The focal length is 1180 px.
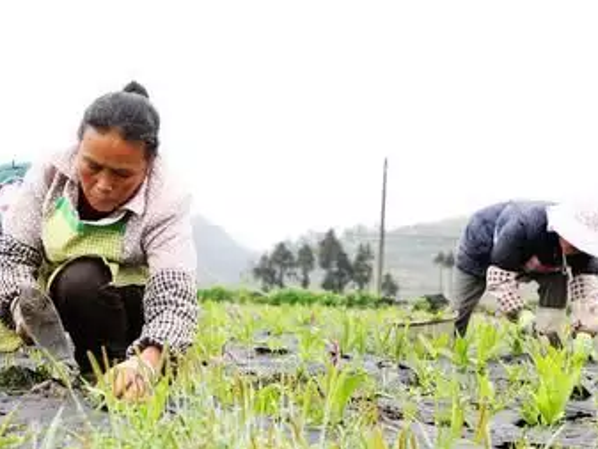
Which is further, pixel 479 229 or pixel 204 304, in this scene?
pixel 204 304

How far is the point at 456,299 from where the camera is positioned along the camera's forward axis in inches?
256

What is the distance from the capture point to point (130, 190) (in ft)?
10.7

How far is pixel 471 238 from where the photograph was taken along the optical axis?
6.42m

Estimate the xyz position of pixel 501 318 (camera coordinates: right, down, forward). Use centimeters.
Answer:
(105, 49, 621)

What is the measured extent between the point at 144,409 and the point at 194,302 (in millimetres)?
854

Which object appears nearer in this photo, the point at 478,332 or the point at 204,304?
the point at 478,332

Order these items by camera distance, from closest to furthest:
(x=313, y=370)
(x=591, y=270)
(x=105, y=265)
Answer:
(x=105, y=265) < (x=313, y=370) < (x=591, y=270)

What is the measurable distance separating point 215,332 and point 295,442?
10.3 ft

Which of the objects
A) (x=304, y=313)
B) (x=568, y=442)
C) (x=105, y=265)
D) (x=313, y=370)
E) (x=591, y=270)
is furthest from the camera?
(x=304, y=313)

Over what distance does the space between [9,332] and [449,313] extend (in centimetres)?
439

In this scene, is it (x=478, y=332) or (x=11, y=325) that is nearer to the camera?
(x=11, y=325)

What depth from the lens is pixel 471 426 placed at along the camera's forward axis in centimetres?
294

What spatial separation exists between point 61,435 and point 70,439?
3.4 inches

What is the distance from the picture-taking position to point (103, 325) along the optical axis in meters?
3.56

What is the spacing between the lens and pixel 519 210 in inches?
232

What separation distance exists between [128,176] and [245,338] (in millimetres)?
2538

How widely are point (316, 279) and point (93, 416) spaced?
1776 centimetres

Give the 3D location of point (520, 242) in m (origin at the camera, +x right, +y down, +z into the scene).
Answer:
(1.06, 0.09, 5.72)

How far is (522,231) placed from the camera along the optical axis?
570cm

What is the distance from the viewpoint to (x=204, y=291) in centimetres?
1383

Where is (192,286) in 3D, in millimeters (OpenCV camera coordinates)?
(-297, 174, 3284)

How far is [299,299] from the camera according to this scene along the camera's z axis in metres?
13.8
